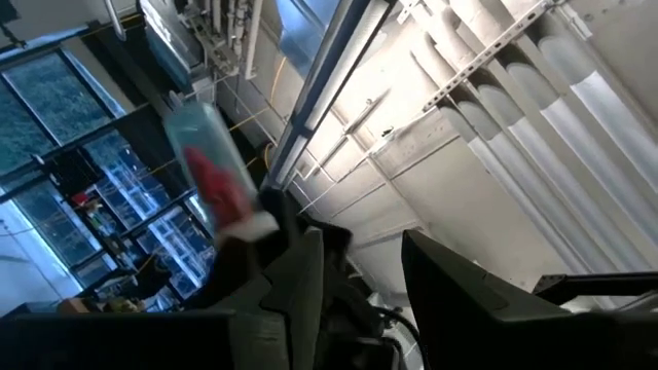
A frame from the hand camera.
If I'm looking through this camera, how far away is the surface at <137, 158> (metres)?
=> 4.26 m
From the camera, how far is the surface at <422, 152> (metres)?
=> 2.91 m
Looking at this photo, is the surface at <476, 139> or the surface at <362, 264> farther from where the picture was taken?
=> the surface at <362, 264>
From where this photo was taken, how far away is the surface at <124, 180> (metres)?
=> 4.11 m
